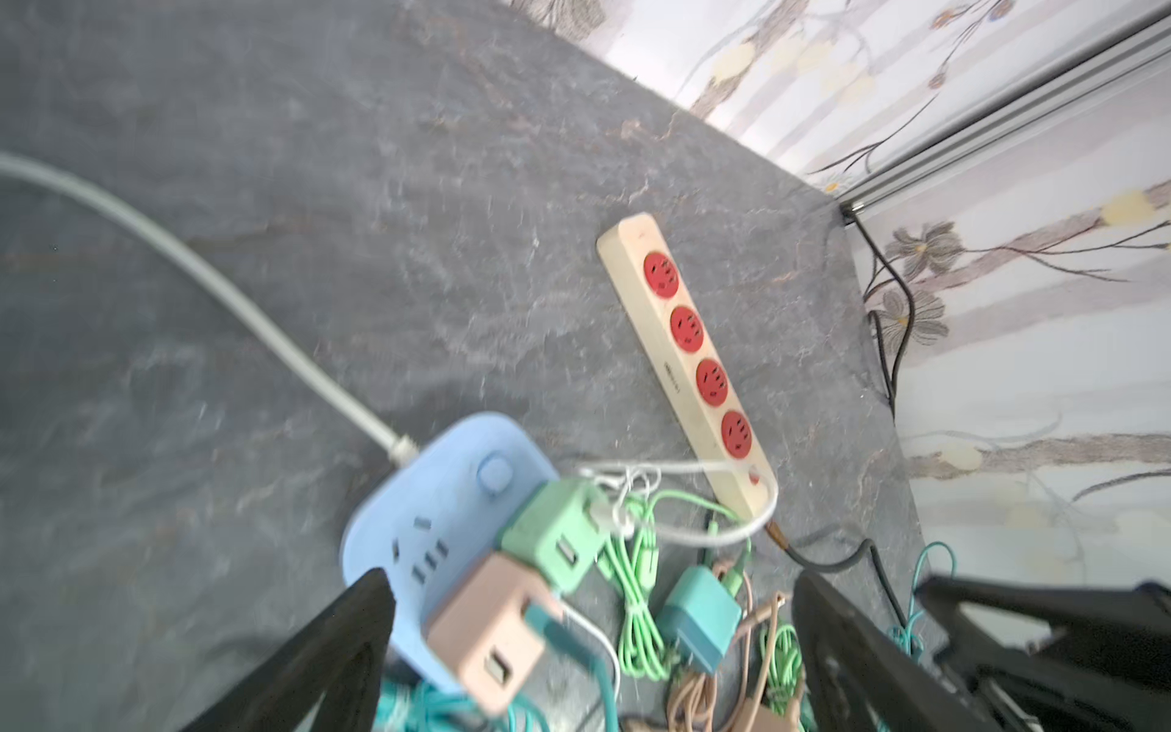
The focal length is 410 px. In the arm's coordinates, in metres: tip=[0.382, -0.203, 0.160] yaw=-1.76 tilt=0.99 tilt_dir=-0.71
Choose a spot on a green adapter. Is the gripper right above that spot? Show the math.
Green adapter: at (551, 537)
Spot straight below the gripper: (438, 558)
Error right in the image ≈ 0.028 m
Error up in the image ≈ 0.009 m
Image right, in the arm's axes = (cos(yaw), sin(yaw)) = (cos(-1.76), sin(-1.76)) = (-0.188, -0.982)
Image up, in the arm's axes = (-sin(yaw), cos(yaw)) = (0.982, -0.188)
Move = error right × image right + error up × image up = 0.028 × (-0.188, -0.982) + 0.009 × (0.982, -0.188) = (0.004, -0.029) m
New position = tip + move = (0.382, -0.203) + (0.004, -0.029) = (0.386, -0.232) m
Distance to move = √(0.004² + (-0.029)²) = 0.029 m
Lined up (within 0.02 m)? 0.029 ≥ 0.02, so no
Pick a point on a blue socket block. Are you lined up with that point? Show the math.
Blue socket block: at (697, 621)
Spot straight below the gripper: (438, 558)
Error right in the image ≈ 0.161 m
Error up in the image ≈ -0.040 m
Image right, in the arm's axes = (cos(yaw), sin(yaw)) = (cos(-1.76), sin(-1.76)) = (-0.188, -0.982)
Image up, in the arm's axes = (-sin(yaw), cos(yaw)) = (0.982, -0.188)
Move = error right × image right + error up × image up = 0.161 × (-0.188, -0.982) + (-0.040) × (0.982, -0.188) = (-0.070, -0.151) m
New position = tip + move = (0.382, -0.203) + (-0.070, -0.151) = (0.312, -0.354) m
Distance to move = √((-0.070)² + (-0.151)²) = 0.166 m
Lined up (within 0.02 m)? 0.166 ≥ 0.02, so no
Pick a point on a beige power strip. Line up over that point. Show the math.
Beige power strip: at (632, 247)
Spot straight below the gripper: (438, 558)
Error right in the image ≈ 0.118 m
Error up in the image ≈ 0.195 m
Image right, in the arm's axes = (cos(yaw), sin(yaw)) = (cos(-1.76), sin(-1.76)) = (-0.188, -0.982)
Image up, in the arm's axes = (-sin(yaw), cos(yaw)) = (0.982, -0.188)
Move = error right × image right + error up × image up = 0.118 × (-0.188, -0.982) + 0.195 × (0.982, -0.188) = (0.169, -0.153) m
New position = tip + move = (0.382, -0.203) + (0.169, -0.153) = (0.551, -0.356) m
Distance to move = √(0.169² + (-0.153)²) = 0.228 m
Lined up before the move (within 0.02 m)? 0.228 ≥ 0.02, so no
